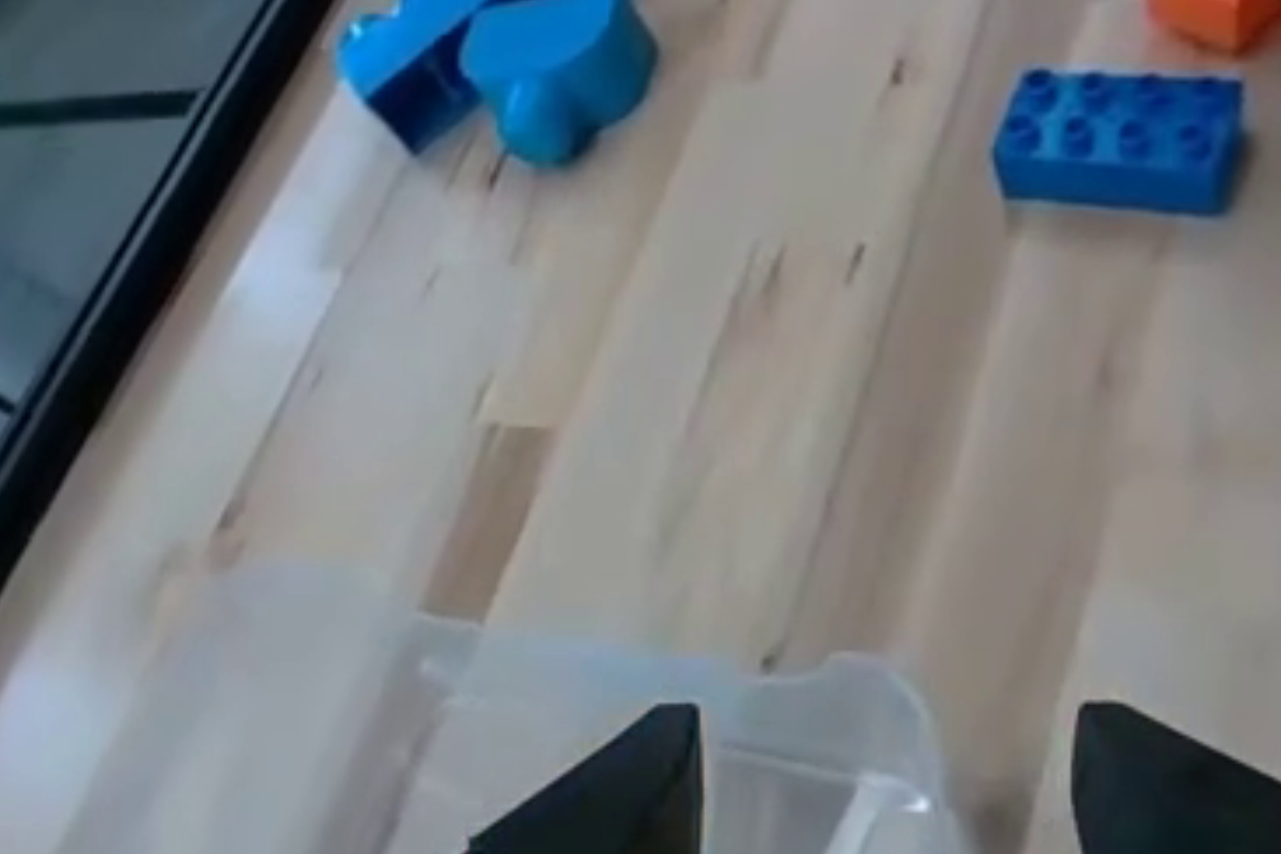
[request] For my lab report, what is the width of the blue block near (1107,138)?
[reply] 37 mm
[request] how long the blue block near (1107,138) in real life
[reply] 66 mm
